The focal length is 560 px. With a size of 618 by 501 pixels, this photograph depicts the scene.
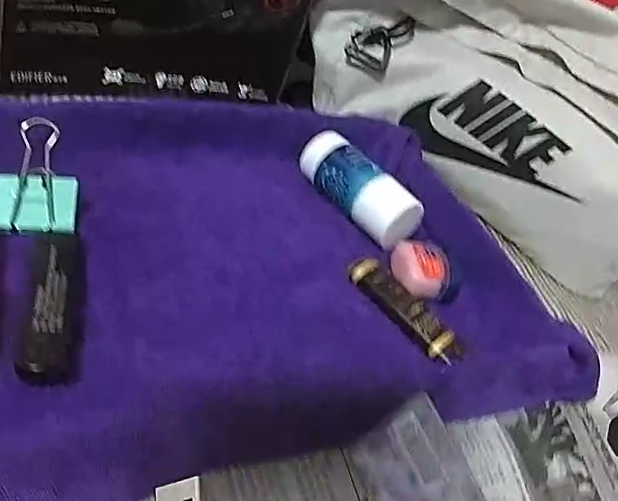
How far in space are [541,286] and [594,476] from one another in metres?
0.162

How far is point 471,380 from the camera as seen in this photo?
232 millimetres

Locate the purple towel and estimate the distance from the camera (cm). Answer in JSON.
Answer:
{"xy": [189, 338], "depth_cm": 22.7}

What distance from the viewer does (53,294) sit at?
0.671 ft

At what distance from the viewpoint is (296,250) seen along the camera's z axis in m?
0.299

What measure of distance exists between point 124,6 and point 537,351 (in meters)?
0.322

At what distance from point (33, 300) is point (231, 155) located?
0.175 m

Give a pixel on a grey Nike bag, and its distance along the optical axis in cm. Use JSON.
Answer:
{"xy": [523, 141], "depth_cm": 38.1}

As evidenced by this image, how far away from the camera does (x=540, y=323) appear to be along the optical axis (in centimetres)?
29.1

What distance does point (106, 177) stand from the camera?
292 millimetres

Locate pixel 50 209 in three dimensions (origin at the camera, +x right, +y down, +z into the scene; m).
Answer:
(-0.119, -0.023, 0.242)

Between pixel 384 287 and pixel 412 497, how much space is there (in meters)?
0.121

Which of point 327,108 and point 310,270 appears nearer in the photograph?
point 310,270

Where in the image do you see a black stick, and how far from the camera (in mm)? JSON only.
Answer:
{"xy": [49, 313], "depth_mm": 196}

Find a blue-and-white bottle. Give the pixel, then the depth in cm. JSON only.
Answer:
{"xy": [361, 187], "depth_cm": 32.4}

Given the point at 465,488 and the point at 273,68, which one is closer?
the point at 465,488

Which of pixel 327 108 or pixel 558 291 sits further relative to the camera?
pixel 327 108

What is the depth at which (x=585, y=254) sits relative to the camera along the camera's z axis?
0.394 meters

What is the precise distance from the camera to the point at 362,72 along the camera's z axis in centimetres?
41.2

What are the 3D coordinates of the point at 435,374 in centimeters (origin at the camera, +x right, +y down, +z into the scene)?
(5.3, 4.8, 21.9)

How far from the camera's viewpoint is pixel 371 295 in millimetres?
289

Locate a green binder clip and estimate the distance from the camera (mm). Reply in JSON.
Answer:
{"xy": [34, 198], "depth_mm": 240}

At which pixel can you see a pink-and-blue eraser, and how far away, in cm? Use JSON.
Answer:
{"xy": [426, 269], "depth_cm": 30.1}
